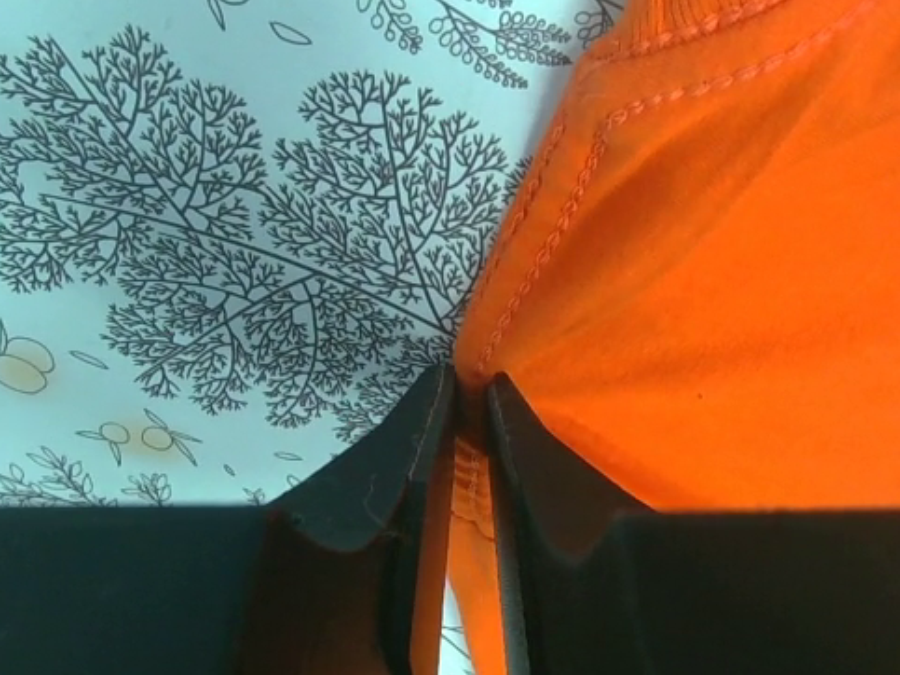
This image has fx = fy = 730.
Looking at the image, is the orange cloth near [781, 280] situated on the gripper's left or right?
right
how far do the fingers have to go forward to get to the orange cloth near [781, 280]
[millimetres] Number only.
8
